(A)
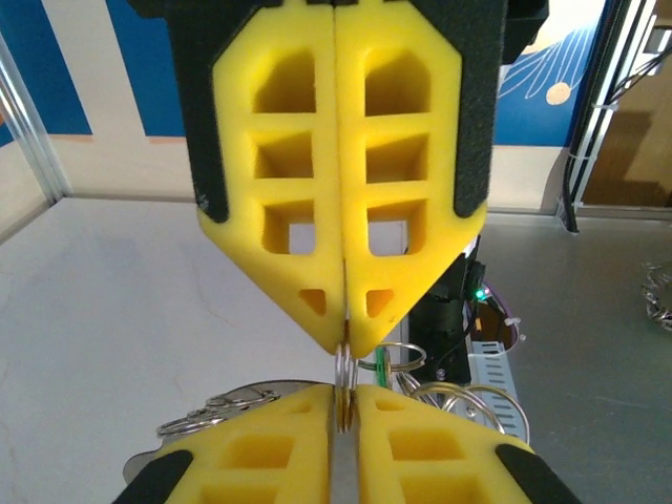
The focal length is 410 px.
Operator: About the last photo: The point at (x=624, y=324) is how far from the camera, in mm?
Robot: 534 millimetres
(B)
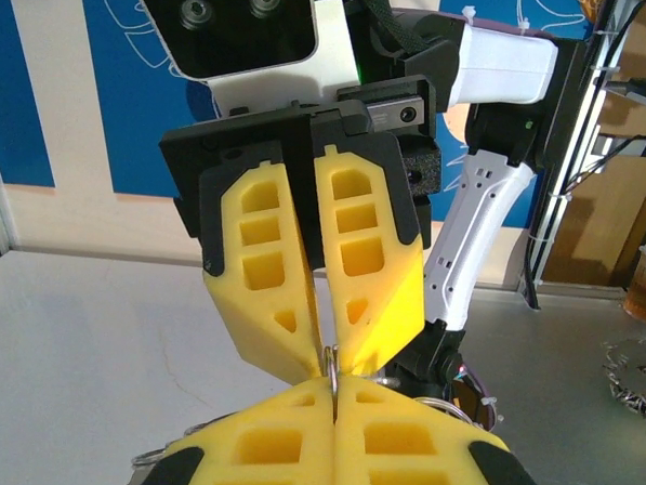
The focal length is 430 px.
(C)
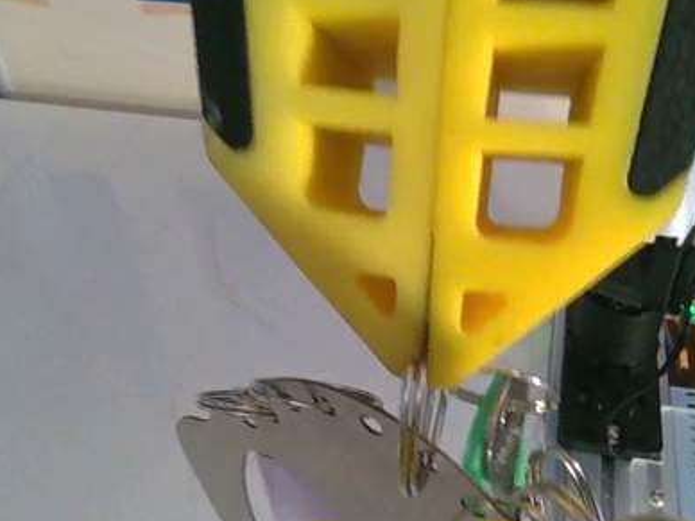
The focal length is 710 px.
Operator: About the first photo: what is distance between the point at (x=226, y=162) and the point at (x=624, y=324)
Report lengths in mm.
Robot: 620 millimetres
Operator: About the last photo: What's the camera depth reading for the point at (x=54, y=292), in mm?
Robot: 627 millimetres
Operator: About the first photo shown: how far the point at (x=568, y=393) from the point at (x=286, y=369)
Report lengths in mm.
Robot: 323 millimetres
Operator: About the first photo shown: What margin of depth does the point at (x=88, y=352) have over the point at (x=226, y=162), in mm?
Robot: 460 millimetres
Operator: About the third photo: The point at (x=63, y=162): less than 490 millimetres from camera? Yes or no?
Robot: No
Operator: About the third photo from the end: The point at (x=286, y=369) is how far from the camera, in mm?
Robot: 497 millimetres
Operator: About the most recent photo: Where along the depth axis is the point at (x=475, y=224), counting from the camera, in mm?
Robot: 73 millimetres
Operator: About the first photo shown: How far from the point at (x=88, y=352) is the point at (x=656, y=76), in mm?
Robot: 1083 millimetres
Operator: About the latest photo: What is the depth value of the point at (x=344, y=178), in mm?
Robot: 83 millimetres
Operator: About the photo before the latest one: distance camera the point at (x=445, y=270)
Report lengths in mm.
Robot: 454 millimetres
